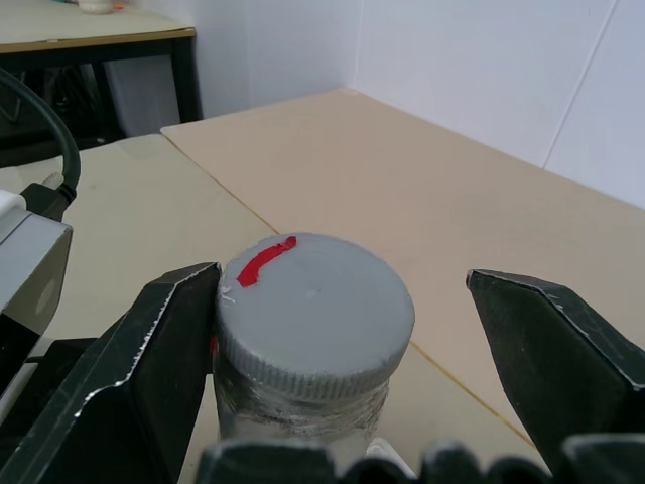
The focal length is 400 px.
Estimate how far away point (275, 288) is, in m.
0.083
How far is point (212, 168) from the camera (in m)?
0.512
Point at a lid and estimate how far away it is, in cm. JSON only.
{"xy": [313, 307], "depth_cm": 8.0}
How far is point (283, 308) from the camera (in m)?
0.079
